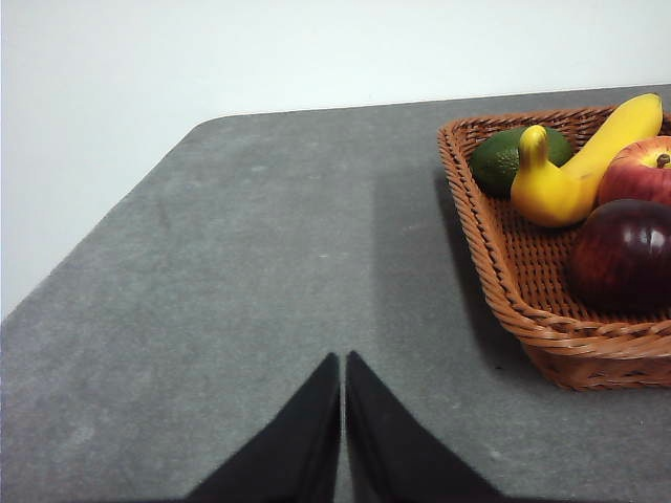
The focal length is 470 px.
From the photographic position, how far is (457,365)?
27.3 cm

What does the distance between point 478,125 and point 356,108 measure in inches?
12.21

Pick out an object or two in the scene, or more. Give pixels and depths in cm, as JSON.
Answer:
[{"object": "yellow banana", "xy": [618, 126], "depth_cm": 37.0}, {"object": "red apple", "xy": [640, 167], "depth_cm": 30.1}, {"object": "green avocado", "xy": [503, 158], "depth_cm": 38.4}, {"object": "yellow gourd-shaped fruit", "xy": [544, 184], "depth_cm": 31.0}, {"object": "brown wicker basket", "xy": [477, 240], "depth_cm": 26.9}, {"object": "plum", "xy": [622, 256], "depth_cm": 25.2}]

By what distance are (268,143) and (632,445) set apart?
1.703 feet

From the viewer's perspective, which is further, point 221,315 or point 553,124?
point 553,124

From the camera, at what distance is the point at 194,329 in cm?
31.7

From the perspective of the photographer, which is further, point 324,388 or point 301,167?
point 301,167

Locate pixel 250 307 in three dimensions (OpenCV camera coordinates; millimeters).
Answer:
(-65, 39, 332)

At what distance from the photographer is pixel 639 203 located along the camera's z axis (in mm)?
264

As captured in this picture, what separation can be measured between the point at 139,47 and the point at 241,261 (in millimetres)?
472

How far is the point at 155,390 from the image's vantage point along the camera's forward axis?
276mm

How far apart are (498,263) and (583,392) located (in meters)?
0.081

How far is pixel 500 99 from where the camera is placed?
26.90 inches

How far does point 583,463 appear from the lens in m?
0.218

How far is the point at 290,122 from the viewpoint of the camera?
689 mm

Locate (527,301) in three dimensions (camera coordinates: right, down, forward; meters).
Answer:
(0.115, 0.031, 0.297)

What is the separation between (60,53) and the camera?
688 mm
